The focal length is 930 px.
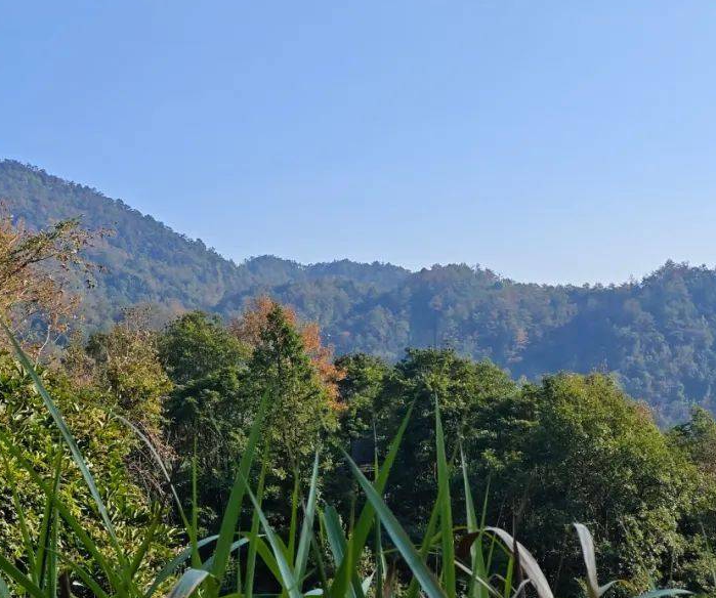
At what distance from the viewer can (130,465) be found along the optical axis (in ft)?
36.1

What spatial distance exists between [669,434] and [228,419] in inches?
355

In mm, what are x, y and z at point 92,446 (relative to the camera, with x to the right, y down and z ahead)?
(-1003, 561, 3539)

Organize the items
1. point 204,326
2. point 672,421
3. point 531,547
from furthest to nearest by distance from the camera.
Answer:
point 672,421
point 204,326
point 531,547

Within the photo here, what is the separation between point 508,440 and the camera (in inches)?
588

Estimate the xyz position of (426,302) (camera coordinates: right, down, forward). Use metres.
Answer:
(5.78, 0.32, 78.27)

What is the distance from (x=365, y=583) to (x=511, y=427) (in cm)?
1458

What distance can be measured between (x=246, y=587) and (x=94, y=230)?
13743 millimetres

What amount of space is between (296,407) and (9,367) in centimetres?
1237

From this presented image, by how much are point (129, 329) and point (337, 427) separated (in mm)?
8704

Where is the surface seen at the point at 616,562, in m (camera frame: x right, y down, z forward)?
(3.41, 3.48, 12.01)

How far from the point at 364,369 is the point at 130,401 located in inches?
325

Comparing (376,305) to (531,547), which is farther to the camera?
(376,305)

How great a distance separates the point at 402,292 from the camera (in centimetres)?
7991

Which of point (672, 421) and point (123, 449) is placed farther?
point (672, 421)

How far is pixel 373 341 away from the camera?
72438 millimetres

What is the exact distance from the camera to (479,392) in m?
17.1

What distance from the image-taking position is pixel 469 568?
2.57ft

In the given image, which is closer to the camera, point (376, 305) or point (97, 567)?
point (97, 567)

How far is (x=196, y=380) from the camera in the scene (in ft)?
63.3

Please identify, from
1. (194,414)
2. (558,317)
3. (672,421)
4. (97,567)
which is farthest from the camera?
(558,317)

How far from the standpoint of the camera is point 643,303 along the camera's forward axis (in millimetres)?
69711

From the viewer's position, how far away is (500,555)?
13552mm
